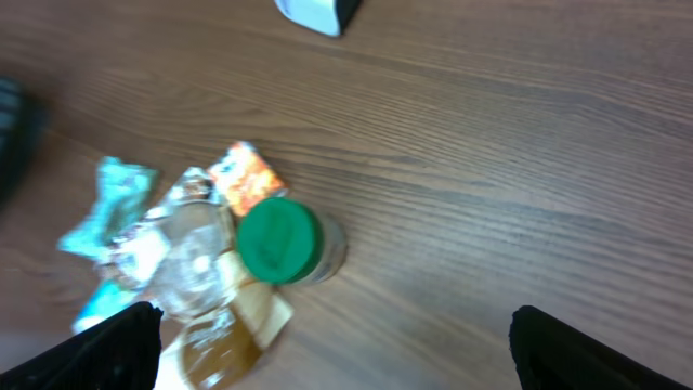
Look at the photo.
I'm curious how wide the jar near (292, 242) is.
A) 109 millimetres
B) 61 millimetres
B) 61 millimetres
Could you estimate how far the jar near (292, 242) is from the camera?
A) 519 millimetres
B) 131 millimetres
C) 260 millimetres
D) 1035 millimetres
C) 260 millimetres
